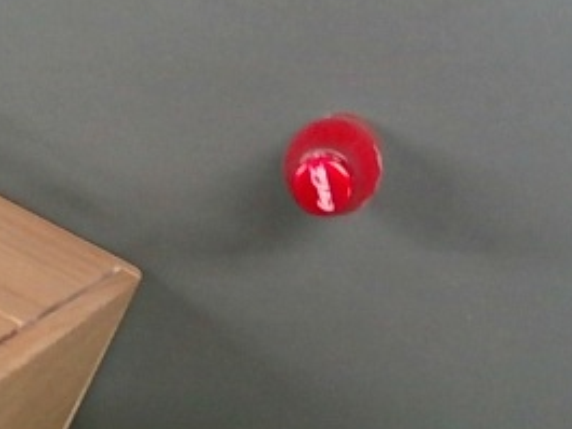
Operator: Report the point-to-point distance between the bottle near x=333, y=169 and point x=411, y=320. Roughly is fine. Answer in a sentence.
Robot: The distance is about 23 centimeters.
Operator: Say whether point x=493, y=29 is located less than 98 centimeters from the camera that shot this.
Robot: Yep.
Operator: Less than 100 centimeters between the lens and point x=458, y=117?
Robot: Yep.
